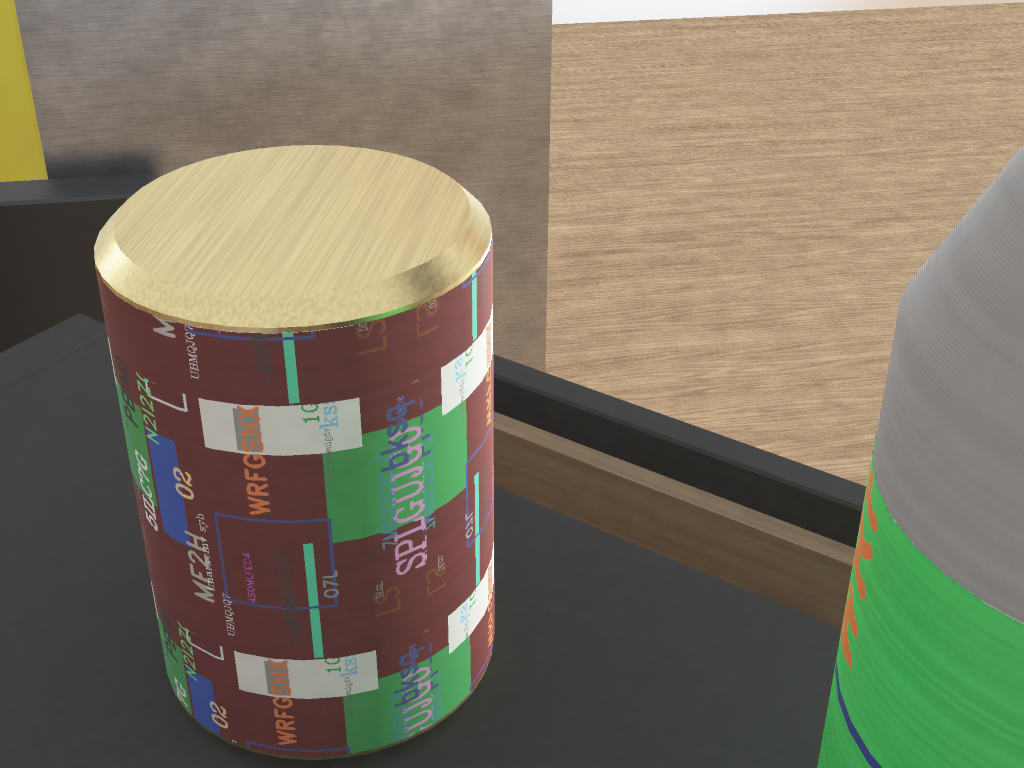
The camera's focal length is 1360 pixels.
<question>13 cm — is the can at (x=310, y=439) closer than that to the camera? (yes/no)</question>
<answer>No</answer>
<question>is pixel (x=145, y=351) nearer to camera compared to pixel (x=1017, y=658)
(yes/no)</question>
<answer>No</answer>
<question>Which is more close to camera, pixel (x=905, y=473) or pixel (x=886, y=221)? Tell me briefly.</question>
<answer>pixel (x=905, y=473)</answer>
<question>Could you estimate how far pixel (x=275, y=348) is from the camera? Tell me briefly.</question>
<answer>Looks like 22.8 cm.</answer>
